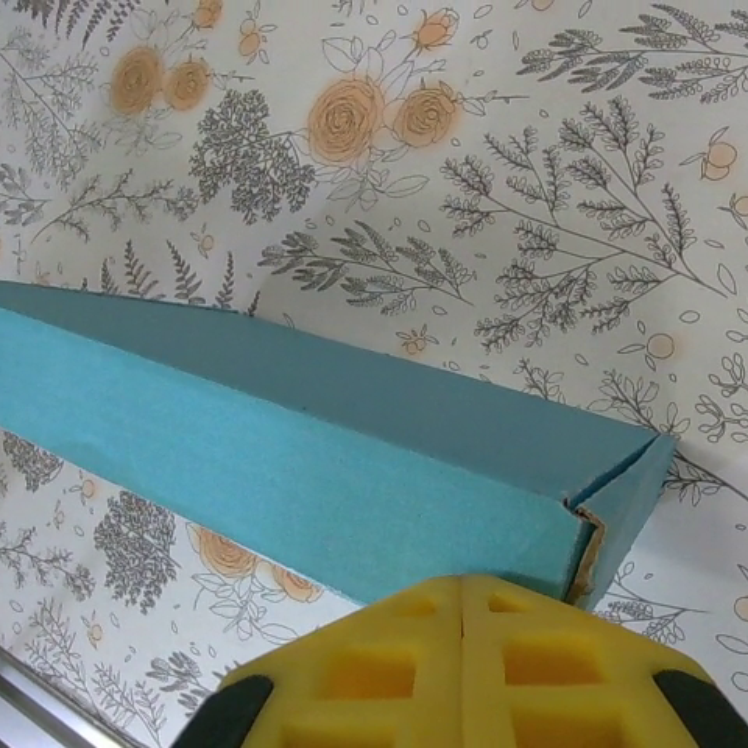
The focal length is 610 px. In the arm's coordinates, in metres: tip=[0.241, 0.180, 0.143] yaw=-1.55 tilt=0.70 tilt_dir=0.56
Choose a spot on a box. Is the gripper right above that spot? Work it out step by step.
Box: at (310, 452)
Going straight down, the gripper lands at: (607, 524)
Gap right in the image ≈ -0.027 m
Gap up in the image ≈ 0.024 m
Image right, in the arm's axes = (cos(yaw), sin(yaw)) = (cos(-1.55), sin(-1.55)) = (0.021, -1.000)
Image up, in the arm's axes = (-sin(yaw), cos(yaw)) = (1.000, 0.021)
Move = gap right * image right + gap up * image up = -0.027 * (0.021, -1.000) + 0.024 * (1.000, 0.021) = (0.023, 0.028) m
Goal = tip + move = (0.241, 0.180) + (0.023, 0.028) = (0.264, 0.208) m
Distance to move = sqrt(0.023^2 + 0.028^2) = 0.036 m
Lined up (within 0.02 m)? 0.036 >= 0.02, so no
